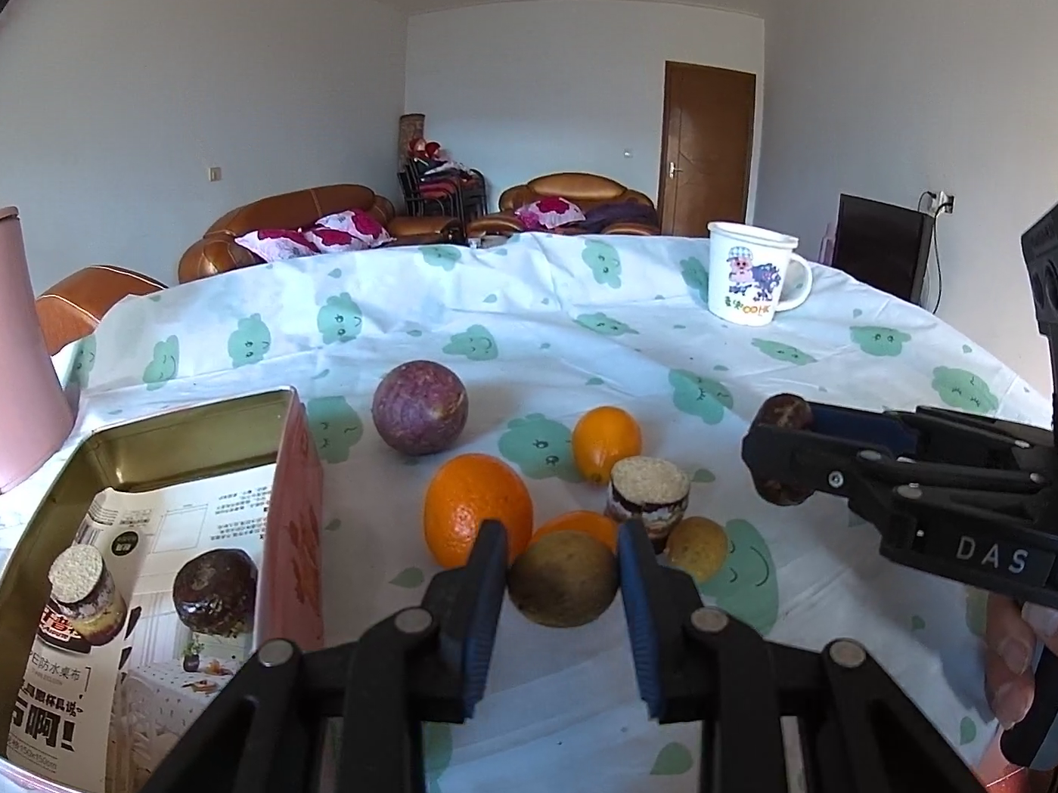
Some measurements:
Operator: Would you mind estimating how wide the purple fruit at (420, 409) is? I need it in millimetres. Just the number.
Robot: 50
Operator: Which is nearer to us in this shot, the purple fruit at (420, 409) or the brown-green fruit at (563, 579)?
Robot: brown-green fruit
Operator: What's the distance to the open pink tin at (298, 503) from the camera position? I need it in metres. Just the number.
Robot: 0.158
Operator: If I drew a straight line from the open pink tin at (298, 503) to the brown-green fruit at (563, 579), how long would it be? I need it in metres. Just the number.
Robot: 0.115
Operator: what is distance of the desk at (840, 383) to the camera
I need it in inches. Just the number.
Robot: 13.3
